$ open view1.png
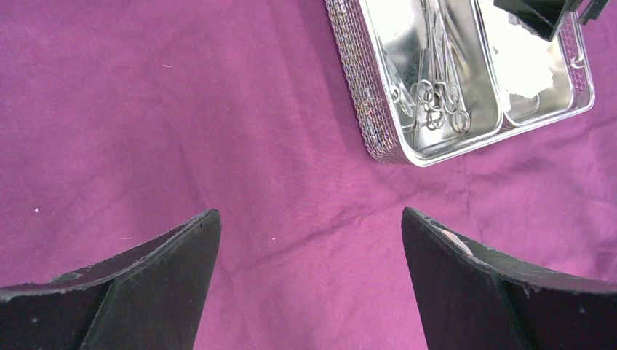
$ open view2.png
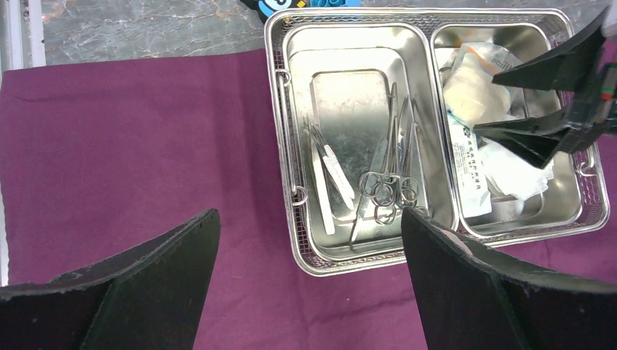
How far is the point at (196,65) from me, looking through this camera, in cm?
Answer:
Roughly 34 cm.
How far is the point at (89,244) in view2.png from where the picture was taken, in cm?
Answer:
The depth is 31 cm.
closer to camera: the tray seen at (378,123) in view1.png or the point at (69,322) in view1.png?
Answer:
The point at (69,322) in view1.png is the nearer one.
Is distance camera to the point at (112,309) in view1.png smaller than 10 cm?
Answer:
Yes.
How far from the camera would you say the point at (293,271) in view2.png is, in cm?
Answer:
Close to 34 cm.
